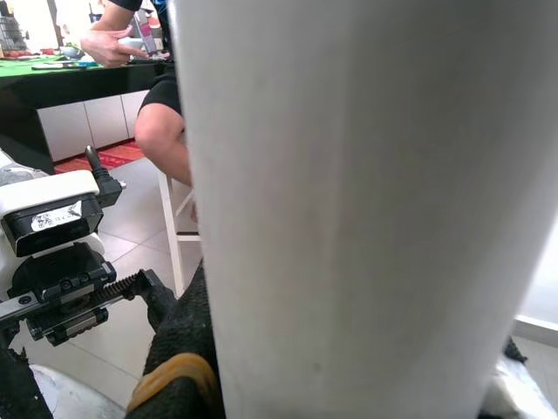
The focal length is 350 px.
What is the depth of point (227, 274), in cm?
6.3
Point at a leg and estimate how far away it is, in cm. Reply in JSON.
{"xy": [159, 126], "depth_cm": 85.9}
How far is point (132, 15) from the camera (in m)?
0.926
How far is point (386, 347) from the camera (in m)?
0.058
